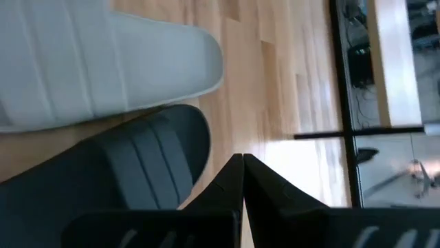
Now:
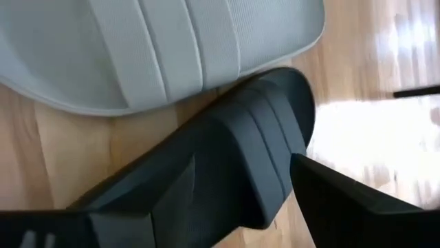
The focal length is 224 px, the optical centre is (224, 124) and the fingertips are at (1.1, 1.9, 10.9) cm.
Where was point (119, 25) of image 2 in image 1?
[9, 55]
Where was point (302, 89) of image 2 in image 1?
[199, 125]
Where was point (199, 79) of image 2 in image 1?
[86, 107]
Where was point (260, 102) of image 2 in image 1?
[145, 131]
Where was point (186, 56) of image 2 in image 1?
[75, 87]
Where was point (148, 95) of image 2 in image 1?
[35, 116]
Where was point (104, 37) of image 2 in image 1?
out of view
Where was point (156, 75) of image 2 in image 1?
[42, 100]
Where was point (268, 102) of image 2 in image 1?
[154, 132]
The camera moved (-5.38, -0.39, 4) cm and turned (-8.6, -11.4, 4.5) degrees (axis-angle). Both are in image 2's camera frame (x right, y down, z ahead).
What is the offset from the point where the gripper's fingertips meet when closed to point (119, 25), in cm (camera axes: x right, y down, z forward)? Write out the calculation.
Match in image 1: (9, 55)
Lens distortion: small
Corrected for the turn = (9, 55) rotated by (8.6, 11.4, -4.5) degrees = (69, 44)
Disparity in x = 69 - 119 = -50 px
Pixels from centre = 69 - 224 = -155 px
Depth = (focal length · move right - pixels from centre · move ahead) / disparity = (224 · (-5.38) - (-155) · 4) / (-50) = (-1205.12 - (-620)) / (-50) = -585.12 / (-50) = 11.7 cm
Right of the camera = (x - centre x) · depth / focal length = (119 - 224) · 11.7 / 224 = -5.5 cm
Down from the camera = (y - centre y) · depth / focal length = (25 - 124) · 11.7 / 224 = -5.2 cm
Offset = (right, down, depth) - fingertips = (-5.5, -5.2, 11.7) - (1.1, 1.9, 10.9) = (-6.6, -7.1, 0.8) cm
If I closed now, would that point be between the fingertips? no
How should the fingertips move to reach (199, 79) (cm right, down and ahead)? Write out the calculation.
Match in image 1: (86, 107)
Lens distortion: small
Corrected for the turn = (86, 107) rotated by (8.6, 11.4, -4.5) degrees = (138, 84)
Disparity in x = 138 - 199 = -61 px
Pixels from centre = 138 - 224 = -86 px
Depth = (focal length · move right - pixels from centre · move ahead) / disparity = (224 · (-5.38) - (-86) · 4) / (-61) = (-1205.12 - (-344)) / (-61) = -861.12 / (-61) = 14.1 cm
Right of the camera = (x - centre x) · depth / focal length = (199 - 224) · 14.1 / 224 = -1.6 cm
Down from the camera = (y - centre y) · depth / focal length = (79 - 124) · 14.1 / 224 = -2.8 cm
Offset = (right, down, depth) - fingertips = (-1.6, -2.8, 14.1) - (1.1, 1.9, 10.9) = (-2.7, -4.7, 3.2) cm
If I closed now, would that point be between the fingertips? no
